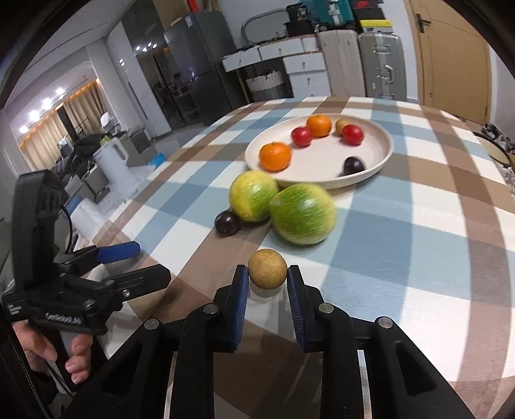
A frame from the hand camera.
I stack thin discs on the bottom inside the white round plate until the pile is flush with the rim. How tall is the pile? 25 mm
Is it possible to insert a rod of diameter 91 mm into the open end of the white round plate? yes
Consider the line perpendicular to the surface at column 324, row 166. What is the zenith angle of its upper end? 0 degrees
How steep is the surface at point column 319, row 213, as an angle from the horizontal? 51 degrees
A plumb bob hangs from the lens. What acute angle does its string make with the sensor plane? 41 degrees
